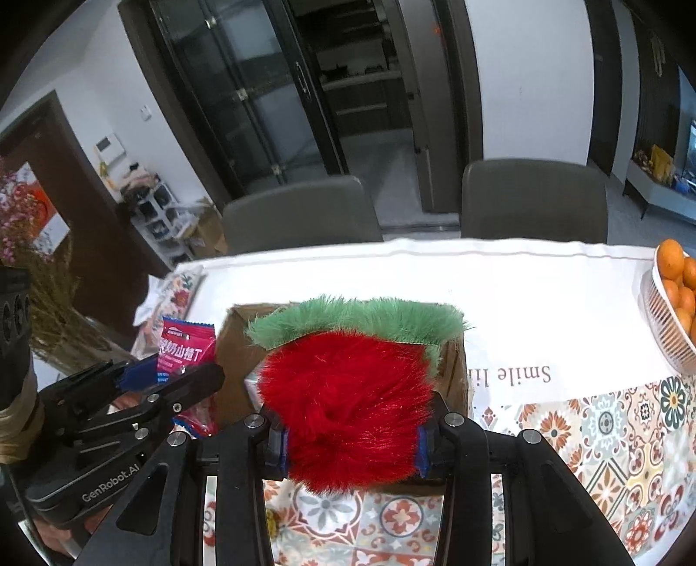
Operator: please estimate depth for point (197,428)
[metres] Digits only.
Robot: 0.132
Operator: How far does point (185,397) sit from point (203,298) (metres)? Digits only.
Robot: 0.503
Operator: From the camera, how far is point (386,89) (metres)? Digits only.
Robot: 2.208
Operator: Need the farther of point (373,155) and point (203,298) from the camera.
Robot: point (373,155)
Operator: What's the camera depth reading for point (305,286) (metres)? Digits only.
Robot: 0.478
